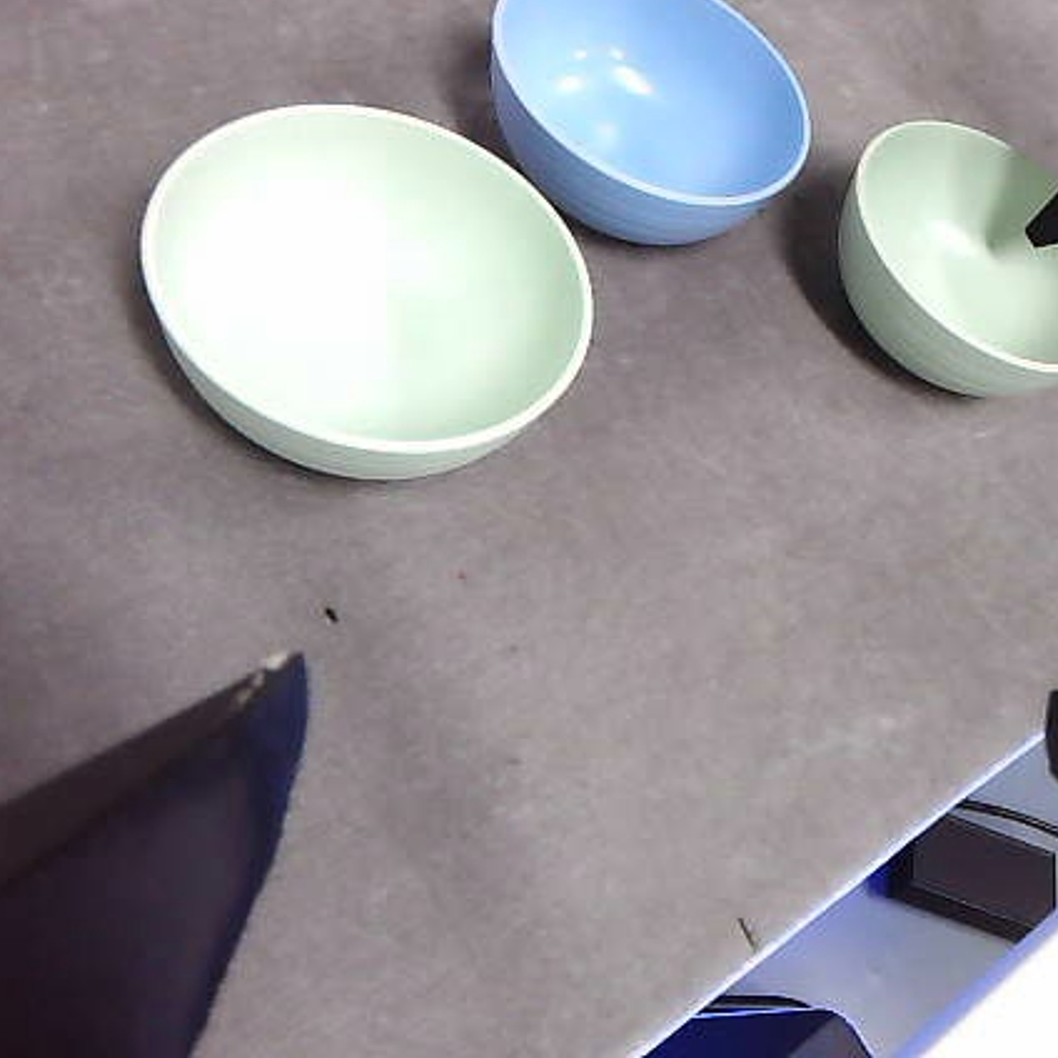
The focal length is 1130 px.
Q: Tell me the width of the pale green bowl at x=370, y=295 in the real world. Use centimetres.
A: Best guess: 13.5 centimetres.
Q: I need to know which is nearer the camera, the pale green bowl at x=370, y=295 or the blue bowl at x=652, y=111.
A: The closer one is the pale green bowl.
